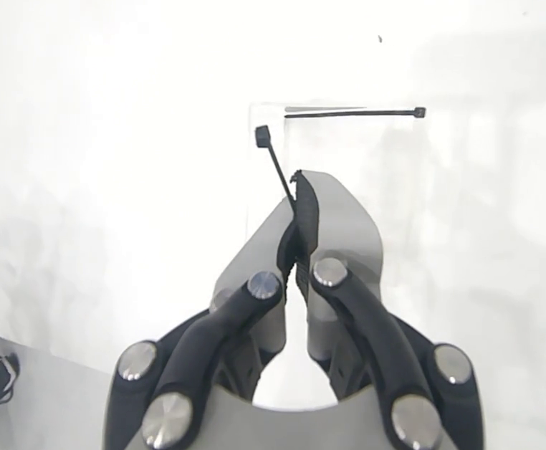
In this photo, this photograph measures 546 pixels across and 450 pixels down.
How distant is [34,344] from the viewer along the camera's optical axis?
416 mm

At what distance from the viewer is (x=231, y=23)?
0.219 m

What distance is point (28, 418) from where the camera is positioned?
2.076 metres

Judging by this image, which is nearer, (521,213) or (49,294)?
(521,213)

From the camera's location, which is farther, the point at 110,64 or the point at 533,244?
the point at 110,64

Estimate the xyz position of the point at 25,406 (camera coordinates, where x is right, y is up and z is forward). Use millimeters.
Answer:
(-1403, -1031, 2064)

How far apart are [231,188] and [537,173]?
0.194 meters

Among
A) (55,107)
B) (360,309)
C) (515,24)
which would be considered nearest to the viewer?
(360,309)

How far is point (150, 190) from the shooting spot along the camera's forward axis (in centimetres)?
28.6

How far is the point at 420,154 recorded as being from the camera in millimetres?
184

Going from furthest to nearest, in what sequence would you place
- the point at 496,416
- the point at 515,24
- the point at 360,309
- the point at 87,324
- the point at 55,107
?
the point at 87,324 > the point at 55,107 > the point at 496,416 > the point at 515,24 > the point at 360,309

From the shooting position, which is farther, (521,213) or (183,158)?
(183,158)

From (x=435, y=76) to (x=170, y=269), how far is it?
9.79 inches

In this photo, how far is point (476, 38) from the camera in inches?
6.20

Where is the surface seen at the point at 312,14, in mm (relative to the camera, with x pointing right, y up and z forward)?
(27, 134, 193)

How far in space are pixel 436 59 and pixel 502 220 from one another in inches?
3.89

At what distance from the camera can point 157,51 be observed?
25.2cm

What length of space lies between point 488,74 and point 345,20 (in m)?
0.089

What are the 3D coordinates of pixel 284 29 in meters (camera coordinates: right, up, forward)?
(0.009, 0.129, 0.203)

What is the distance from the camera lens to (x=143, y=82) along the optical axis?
10.41 inches

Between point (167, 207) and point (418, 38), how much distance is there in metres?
0.222

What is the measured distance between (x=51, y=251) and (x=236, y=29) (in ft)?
0.998

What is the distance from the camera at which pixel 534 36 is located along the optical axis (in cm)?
14.6
